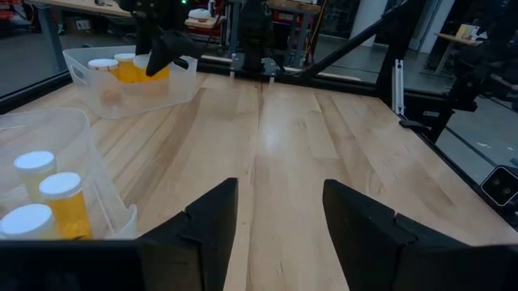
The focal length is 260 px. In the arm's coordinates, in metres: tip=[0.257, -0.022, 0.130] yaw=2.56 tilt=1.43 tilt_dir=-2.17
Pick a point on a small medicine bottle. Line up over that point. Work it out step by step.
Small medicine bottle: pixel (35, 164)
Where the gripper would land: below the image
Error right in the image ≈ -0.189 m
Error up in the image ≈ 0.095 m
Image right, in the arm's axes = (cos(yaw), sin(yaw)) = (cos(2.56), sin(2.56)) = (-0.836, 0.549)
Image up, in the arm's axes = (-sin(yaw), cos(yaw)) = (-0.549, -0.836)
Move = error right * image right + error up * image up = -0.189 * (-0.836, 0.549) + 0.095 * (-0.549, -0.836) = (0.106, -0.183) m
New position = tip + move = (0.257, -0.022) + (0.106, -0.183) = (0.363, -0.205) m
Distance to move = sqrt(0.106^2 + (-0.183)^2) = 0.211 m
Lined up before moving (within 0.02 m)? 0.211 >= 0.02, so no
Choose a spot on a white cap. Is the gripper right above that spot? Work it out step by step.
White cap: pixel (60, 186)
Where the gripper would land: below the image
Error right in the image ≈ -0.159 m
Error up in the image ≈ 0.078 m
Image right, in the arm's axes = (cos(yaw), sin(yaw)) = (cos(2.56), sin(2.56)) = (-0.836, 0.549)
Image up, in the arm's axes = (-sin(yaw), cos(yaw)) = (-0.549, -0.836)
Move = error right * image right + error up * image up = -0.159 * (-0.836, 0.549) + 0.078 * (-0.549, -0.836) = (0.090, -0.152) m
New position = tip + move = (0.257, -0.022) + (0.090, -0.152) = (0.347, -0.174) m
Distance to move = sqrt(0.090^2 + (-0.152)^2) = 0.177 m
Lined up (within 0.02 m)? 0.177 >= 0.02, so no
